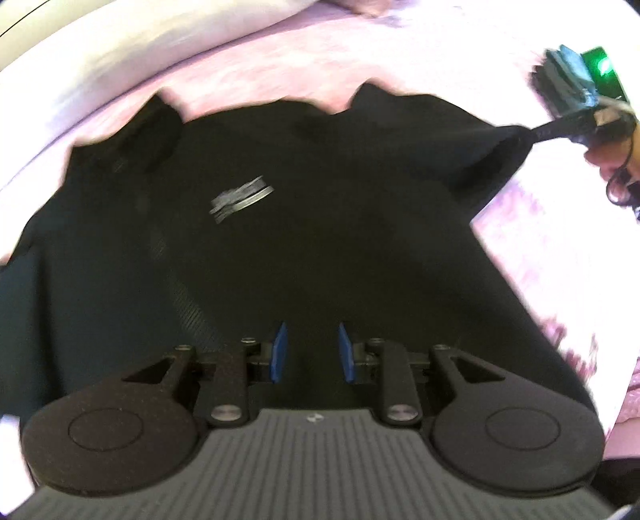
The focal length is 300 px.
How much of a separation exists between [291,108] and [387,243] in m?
0.211

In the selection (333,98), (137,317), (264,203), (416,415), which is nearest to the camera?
(416,415)

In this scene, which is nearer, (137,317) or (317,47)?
(137,317)

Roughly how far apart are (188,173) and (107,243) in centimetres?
11.1

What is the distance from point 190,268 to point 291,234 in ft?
0.297

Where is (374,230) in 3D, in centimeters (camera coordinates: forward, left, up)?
(25.6, -5.1, 2.8)

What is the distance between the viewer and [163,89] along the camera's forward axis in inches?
14.96

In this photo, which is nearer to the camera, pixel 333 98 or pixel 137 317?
pixel 137 317

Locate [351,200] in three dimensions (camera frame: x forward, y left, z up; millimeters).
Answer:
(272, -33, 57)

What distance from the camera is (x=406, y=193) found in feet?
0.894

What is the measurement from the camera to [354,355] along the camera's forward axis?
0.345 ft

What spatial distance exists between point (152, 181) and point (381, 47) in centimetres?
46.3

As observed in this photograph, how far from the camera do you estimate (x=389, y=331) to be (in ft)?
0.703

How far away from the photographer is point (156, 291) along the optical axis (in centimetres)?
22.7

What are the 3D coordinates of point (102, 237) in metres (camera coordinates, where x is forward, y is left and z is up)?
(0.248, 0.213, 0.025)

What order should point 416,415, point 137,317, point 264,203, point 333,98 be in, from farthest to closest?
point 333,98 > point 264,203 > point 137,317 > point 416,415

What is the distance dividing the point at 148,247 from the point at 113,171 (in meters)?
0.126

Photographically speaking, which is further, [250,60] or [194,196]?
[250,60]

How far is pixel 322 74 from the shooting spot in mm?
393

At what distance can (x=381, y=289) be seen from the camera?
0.758ft

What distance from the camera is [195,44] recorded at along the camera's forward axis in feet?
1.328

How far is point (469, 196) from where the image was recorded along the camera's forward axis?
0.276m

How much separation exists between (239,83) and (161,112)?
13.7 centimetres
